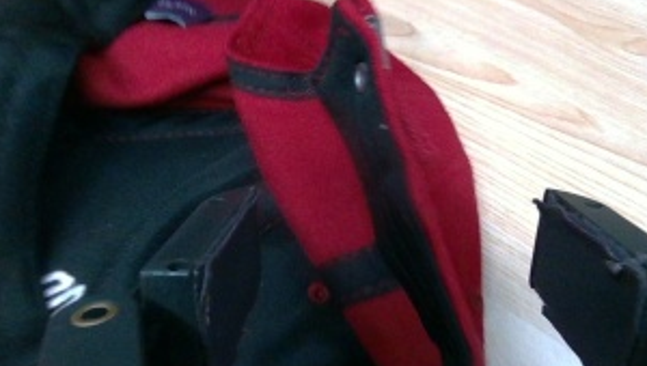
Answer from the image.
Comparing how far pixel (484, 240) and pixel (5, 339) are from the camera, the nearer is pixel (5, 339).
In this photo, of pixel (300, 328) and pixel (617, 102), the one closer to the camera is pixel (300, 328).
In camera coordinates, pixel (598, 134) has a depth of eighteen centimetres.
